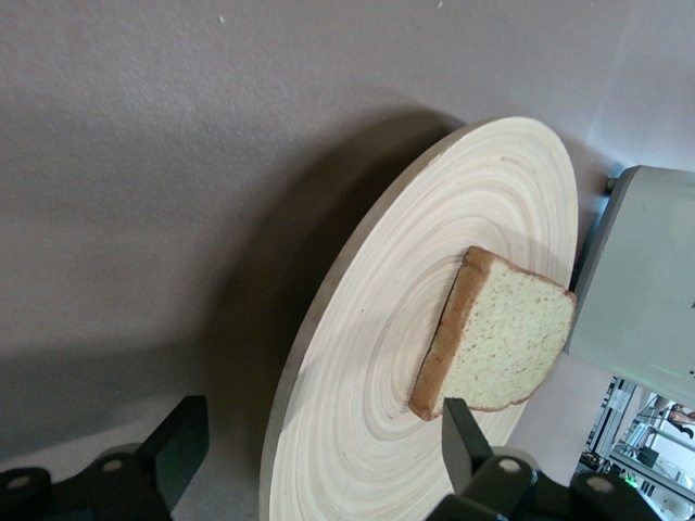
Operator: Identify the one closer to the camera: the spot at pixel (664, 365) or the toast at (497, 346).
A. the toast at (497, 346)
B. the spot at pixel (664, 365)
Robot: A.
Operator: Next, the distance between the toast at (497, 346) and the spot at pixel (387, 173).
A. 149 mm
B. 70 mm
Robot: A.
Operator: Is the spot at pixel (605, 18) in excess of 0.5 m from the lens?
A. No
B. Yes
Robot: A.
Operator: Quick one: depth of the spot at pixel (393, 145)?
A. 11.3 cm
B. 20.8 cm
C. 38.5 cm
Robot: B.
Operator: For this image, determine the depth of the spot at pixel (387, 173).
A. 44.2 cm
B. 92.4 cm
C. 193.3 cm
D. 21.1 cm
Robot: D.
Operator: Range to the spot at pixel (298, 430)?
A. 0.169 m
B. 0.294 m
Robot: A.
